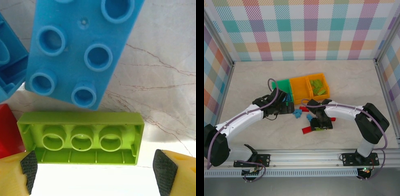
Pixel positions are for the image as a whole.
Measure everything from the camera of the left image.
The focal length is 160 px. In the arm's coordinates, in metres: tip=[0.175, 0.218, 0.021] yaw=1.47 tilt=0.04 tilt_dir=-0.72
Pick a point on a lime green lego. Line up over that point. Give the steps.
Lime green lego: pixel (82, 139)
Where the gripper would land: (95, 153)
Gap right in the picture ≈ -0.007 m
Gap up in the picture ≈ 0.008 m
Picture right, in the arm's axes = (cos(yaw), sin(yaw)) = (cos(1.47), sin(1.47)) = (0.101, 0.995)
Picture up, in the arm's axes = (-sin(yaw), cos(yaw)) = (-0.995, 0.101)
Move = gap right × picture right + gap up × picture up = -0.007 × (0.101, 0.995) + 0.008 × (-0.995, 0.101) = (-0.009, -0.006) m
Goal = tip + move = (0.175, 0.218) + (-0.009, -0.006) = (0.166, 0.212) m
Distance to move = √((-0.009)² + (-0.006)²) = 0.011 m
Lined up already (within 0.02 m)? 0.011 < 0.02, so yes
